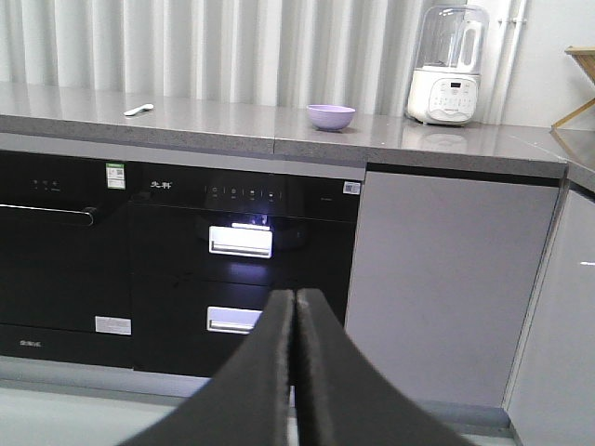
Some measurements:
Give the depth of the spot at [8, 56] relative to the camera.
=> Approx. 5.6 feet
Give the depth of the spot at [77, 32] relative to the camera.
=> Approx. 5.6 feet
Give the depth of the spot at [290, 20] relative to the camera.
=> Approx. 5.3 feet
